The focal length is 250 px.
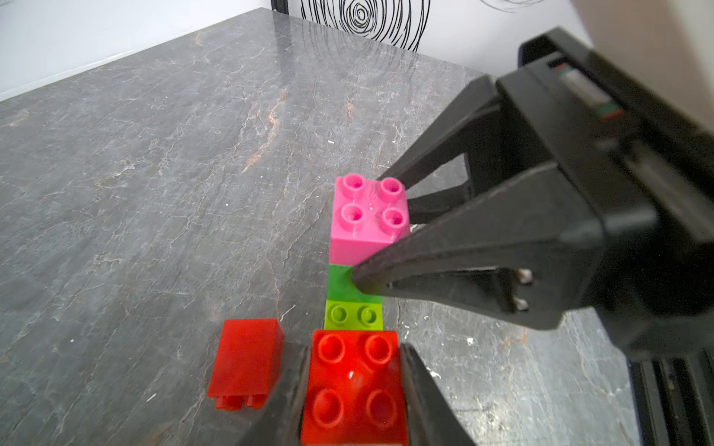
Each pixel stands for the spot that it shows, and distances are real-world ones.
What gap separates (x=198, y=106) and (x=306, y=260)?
0.901 feet

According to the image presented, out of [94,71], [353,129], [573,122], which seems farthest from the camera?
[94,71]

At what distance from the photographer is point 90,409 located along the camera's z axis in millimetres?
149

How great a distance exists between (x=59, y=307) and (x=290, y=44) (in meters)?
0.50

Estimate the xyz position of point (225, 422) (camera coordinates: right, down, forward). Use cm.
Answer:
(-7.8, 11.3, 15.1)

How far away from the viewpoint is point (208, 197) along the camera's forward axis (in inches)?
9.87

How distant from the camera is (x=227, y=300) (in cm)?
19.4

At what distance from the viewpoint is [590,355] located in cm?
19.2

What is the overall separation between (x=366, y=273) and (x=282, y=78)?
40.3 centimetres

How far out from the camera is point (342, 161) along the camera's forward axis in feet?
0.98

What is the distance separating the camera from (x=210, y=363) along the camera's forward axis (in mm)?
168

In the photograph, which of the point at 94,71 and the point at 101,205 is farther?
the point at 94,71

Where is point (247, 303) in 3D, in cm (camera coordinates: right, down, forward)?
(-8.3, 5.7, 19.4)

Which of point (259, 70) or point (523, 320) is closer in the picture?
point (523, 320)

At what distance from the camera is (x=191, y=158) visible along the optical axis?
28.0cm

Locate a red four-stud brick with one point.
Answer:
(353, 385)

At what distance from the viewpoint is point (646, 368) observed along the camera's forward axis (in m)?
0.19

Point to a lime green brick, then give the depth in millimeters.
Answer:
[353, 314], 115 millimeters

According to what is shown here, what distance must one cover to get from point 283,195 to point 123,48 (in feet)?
1.32
